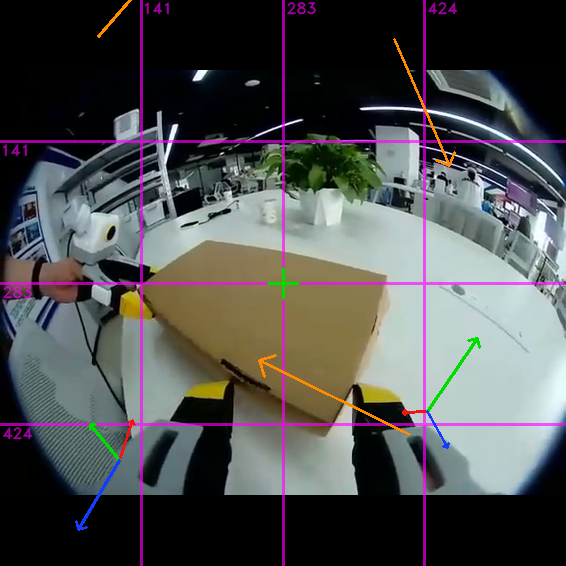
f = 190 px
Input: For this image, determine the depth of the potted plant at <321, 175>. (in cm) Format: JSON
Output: {"value_cm": 38.8}
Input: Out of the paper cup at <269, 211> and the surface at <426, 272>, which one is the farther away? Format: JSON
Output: {"value": "paper cup at <269, 211>"}
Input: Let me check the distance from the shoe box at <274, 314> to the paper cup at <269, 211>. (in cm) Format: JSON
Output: {"value_cm": 55.6}
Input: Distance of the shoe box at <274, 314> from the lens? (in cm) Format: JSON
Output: {"value_cm": 14.0}
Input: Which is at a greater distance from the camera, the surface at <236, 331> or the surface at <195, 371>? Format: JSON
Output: {"value": "surface at <195, 371>"}
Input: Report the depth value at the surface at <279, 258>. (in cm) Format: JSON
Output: {"value_cm": 20.4}
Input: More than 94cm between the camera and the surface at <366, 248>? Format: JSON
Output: {"value": false}
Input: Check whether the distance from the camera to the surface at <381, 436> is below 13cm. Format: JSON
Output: {"value": true}
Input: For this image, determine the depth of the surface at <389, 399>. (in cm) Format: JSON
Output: {"value_cm": 7.7}
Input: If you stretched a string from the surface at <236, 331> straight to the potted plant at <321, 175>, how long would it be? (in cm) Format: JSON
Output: {"value_cm": 43.4}
